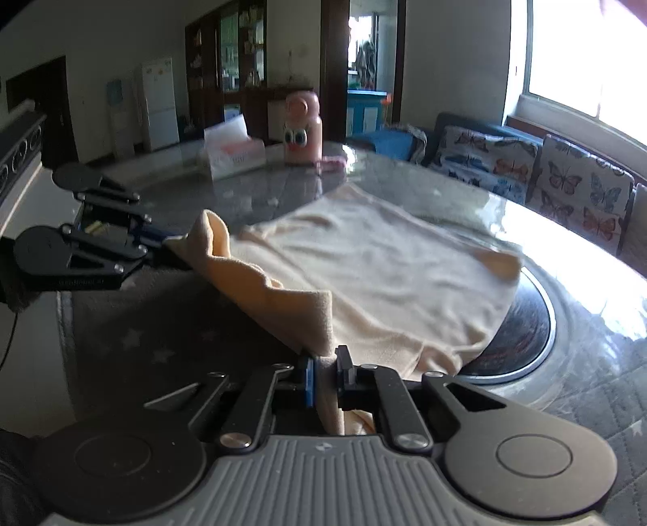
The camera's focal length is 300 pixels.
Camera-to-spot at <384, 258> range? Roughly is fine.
0.3 meters.
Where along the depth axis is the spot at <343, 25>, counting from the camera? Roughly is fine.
2.0 meters.
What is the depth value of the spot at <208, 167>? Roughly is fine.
0.5 meters.
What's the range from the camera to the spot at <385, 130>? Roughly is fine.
1.6 meters.
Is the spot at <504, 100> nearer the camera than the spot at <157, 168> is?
Yes.
